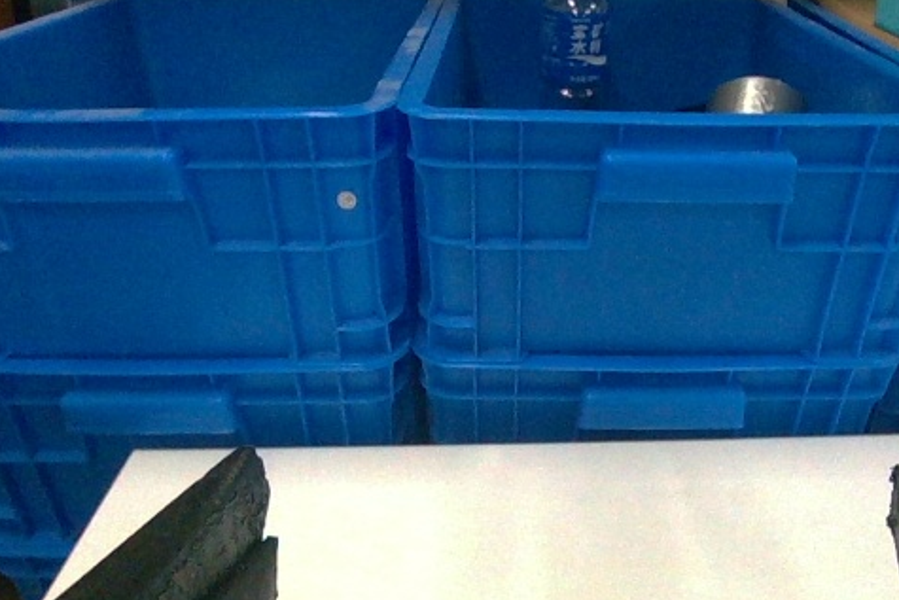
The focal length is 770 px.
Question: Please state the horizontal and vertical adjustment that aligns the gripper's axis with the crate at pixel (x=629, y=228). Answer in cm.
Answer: It's 5 cm right and 11 cm down.

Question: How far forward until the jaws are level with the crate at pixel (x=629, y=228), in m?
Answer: Approximately 0.32 m.

